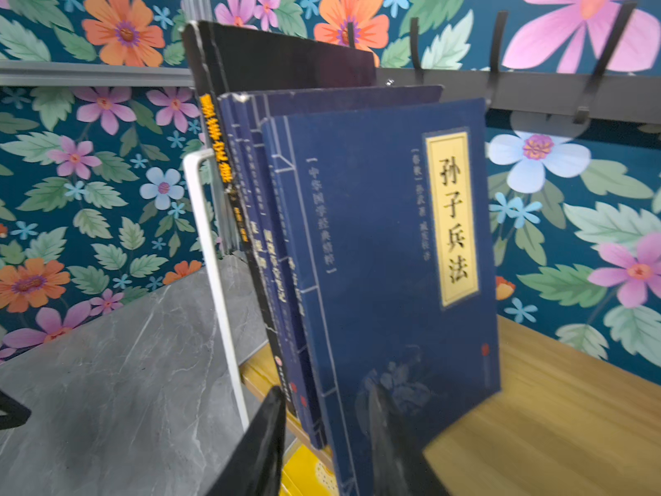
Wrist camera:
Is the distance from the camera to the frontmost navy book at x=381, y=257 smaller than the distance from the camera to the surface at x=203, y=387? yes
Tell me the distance from the viewpoint to the surface at x=506, y=468. A rough figure will do. Use a full sentence. From the viewpoint of this photo, the surface at x=506, y=468 is 17 centimetres away.
From where this photo was taken, how far away is the surface at x=478, y=278? A rough figure will do. Use a full sentence. The distance between the lens and the surface at x=478, y=278 is 18 centimetres.
The surface at x=312, y=465 closer than the surface at x=51, y=305? yes
